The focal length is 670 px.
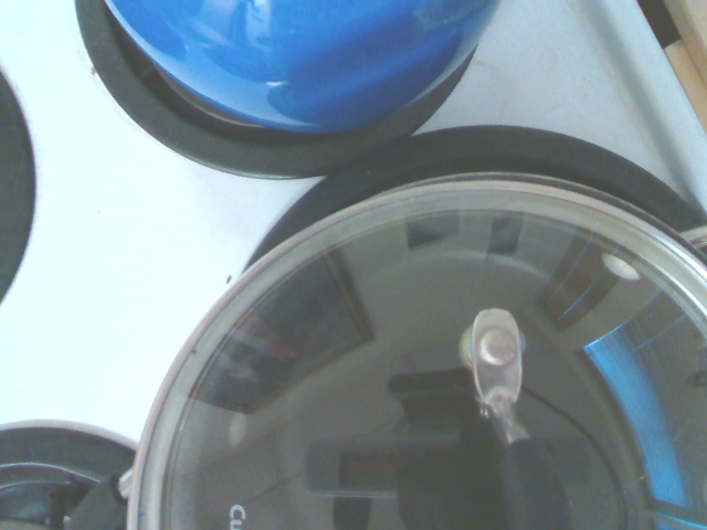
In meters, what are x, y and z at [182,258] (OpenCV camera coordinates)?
(-0.077, 0.000, 0.300)

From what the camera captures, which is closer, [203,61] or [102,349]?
[203,61]

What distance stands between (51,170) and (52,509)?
14.8 cm

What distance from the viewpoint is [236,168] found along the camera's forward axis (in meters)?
0.298

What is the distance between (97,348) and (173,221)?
6.6 cm

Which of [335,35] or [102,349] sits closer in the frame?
[335,35]

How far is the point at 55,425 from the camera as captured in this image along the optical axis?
0.979 ft

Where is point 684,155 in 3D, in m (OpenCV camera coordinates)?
(0.145, -0.046, 0.299)

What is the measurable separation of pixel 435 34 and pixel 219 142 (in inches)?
4.62

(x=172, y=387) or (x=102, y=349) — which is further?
(x=102, y=349)

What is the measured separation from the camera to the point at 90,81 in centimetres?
30.0

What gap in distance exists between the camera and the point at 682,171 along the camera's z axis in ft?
0.982

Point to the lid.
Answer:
(442,374)

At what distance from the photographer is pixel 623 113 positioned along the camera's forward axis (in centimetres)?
30.3

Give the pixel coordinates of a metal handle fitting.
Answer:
[493,346]

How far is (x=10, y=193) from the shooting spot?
297mm

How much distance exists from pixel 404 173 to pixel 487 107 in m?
0.049

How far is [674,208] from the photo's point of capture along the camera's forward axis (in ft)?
0.954

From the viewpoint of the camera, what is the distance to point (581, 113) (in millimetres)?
303
